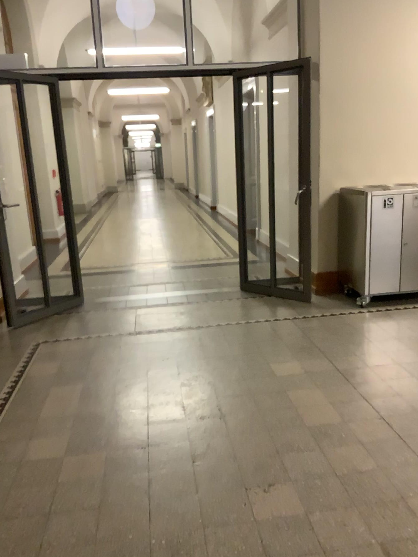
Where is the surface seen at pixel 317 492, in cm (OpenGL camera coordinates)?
(44, -86, -203)

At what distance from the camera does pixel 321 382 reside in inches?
117

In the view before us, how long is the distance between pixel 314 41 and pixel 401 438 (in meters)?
3.41

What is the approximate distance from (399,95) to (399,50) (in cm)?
38

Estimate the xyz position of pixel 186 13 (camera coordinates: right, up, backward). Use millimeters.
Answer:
(-209, 2451, -4598)

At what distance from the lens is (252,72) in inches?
176

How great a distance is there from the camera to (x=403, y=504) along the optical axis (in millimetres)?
1942

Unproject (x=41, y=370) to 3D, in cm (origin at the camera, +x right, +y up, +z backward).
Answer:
(-112, -62, -337)

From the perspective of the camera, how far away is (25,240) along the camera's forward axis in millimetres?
4326

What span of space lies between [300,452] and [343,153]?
3.10 m

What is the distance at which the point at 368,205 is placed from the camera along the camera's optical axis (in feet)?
13.6

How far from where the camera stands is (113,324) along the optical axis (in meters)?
4.22

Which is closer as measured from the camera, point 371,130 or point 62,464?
point 62,464

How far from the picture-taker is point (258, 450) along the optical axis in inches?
92.3

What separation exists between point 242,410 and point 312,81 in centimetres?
301

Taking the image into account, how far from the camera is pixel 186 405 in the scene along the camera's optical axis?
9.19 feet

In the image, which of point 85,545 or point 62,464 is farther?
point 62,464

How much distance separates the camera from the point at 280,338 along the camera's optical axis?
3.73 metres

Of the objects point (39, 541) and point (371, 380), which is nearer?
point (39, 541)

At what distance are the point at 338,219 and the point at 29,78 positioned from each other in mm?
2955

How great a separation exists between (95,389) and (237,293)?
7.09ft

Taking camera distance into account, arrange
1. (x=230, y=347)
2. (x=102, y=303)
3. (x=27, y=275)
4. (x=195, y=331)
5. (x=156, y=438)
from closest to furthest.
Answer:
(x=156, y=438) < (x=230, y=347) < (x=195, y=331) < (x=27, y=275) < (x=102, y=303)

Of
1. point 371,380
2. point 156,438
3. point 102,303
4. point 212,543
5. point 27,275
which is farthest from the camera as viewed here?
point 102,303
